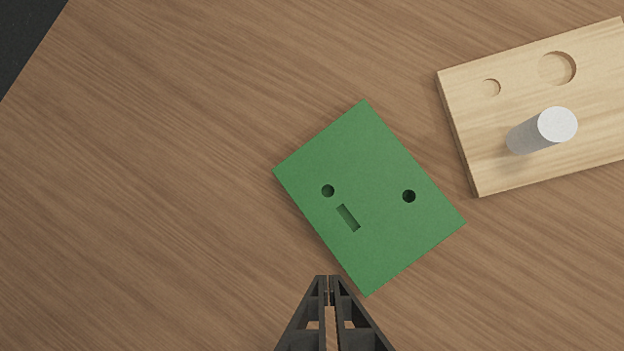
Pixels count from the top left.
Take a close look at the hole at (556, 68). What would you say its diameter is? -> 2.7 cm
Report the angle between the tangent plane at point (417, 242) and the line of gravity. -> 90 deg
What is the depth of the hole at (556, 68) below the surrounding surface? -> 0.6 cm
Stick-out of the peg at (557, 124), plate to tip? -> 4.7 cm
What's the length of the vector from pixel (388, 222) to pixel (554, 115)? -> 12.6 cm
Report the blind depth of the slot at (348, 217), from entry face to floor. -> 0.7 cm
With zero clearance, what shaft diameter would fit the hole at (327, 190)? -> 1.0 cm
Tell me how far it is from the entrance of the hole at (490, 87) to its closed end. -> 0.3 cm
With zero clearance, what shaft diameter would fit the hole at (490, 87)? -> 1.5 cm
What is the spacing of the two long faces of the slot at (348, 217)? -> 0.7 cm
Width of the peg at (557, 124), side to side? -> 2.3 cm
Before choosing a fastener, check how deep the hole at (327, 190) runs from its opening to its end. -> 1.2 cm
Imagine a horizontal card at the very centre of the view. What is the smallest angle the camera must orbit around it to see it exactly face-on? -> 10 deg
